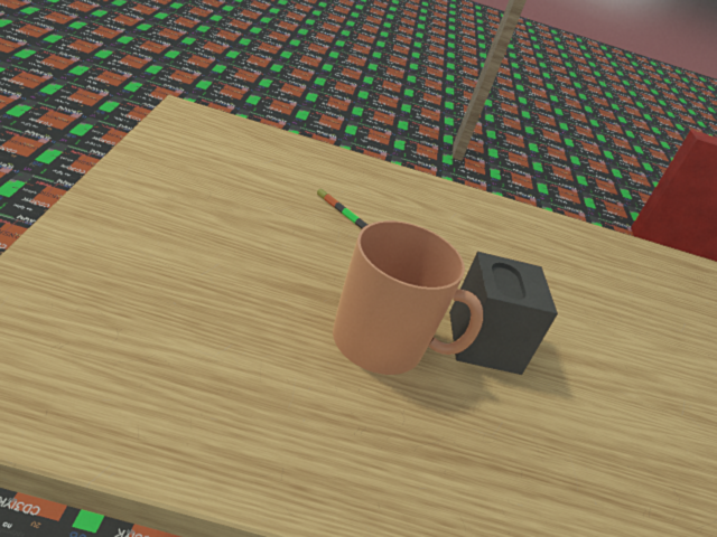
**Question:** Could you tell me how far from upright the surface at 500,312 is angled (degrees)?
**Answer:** 0

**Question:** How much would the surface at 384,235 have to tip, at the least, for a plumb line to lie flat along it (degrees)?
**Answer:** 0

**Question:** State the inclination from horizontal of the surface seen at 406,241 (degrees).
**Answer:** 89

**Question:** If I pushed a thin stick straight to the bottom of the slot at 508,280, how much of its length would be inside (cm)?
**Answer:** 0.5

